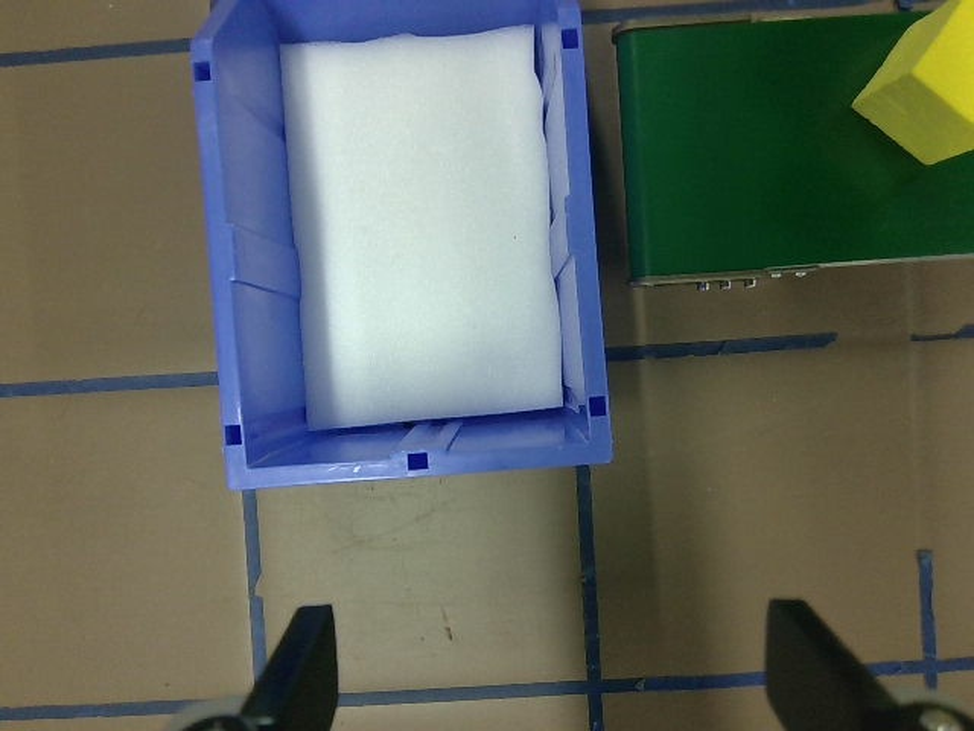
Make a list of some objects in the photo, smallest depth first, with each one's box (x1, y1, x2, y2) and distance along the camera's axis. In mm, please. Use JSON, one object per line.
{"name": "yellow foam block", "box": [852, 0, 974, 164], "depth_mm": 375}
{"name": "blue plastic bin", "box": [192, 0, 612, 489], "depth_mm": 388}
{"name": "white foam sheet", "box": [282, 26, 563, 429], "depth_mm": 461}

